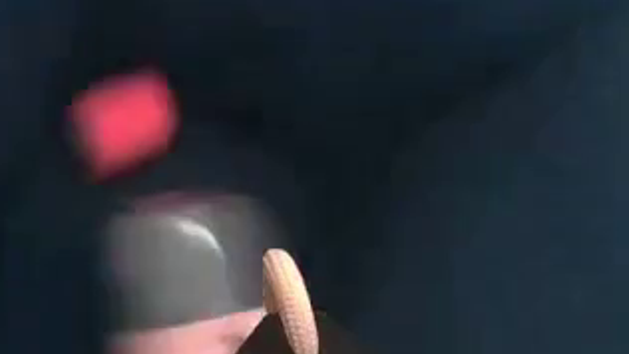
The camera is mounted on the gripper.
What's the camera's distance to pixel <600, 287>, in cm?
26.6
I'd like the distance from the camera to pixel <38, 263>. Use cm.
38.2
In this picture, how far from the camera is pixel <263, 148>, in cm?
47.7
In terms of distance from the camera, by what margin does pixel <253, 181> exceed pixel <20, 287>, in cm?
10.0
Of pixel <536, 74> and pixel <144, 60>, which sits deeper in the scene?
pixel <144, 60>
Please give distance of pixel <38, 263> from pixel <263, 148>. Use cm.
18.0
